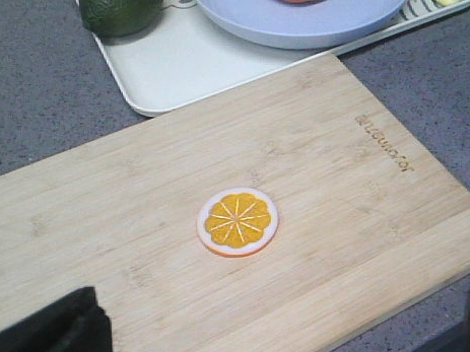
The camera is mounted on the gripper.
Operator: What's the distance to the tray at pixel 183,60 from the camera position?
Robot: Approximately 47.9 centimetres.
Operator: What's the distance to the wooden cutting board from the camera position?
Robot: Approximately 34.7 centimetres.
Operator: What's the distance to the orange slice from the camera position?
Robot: Approximately 34.7 centimetres.
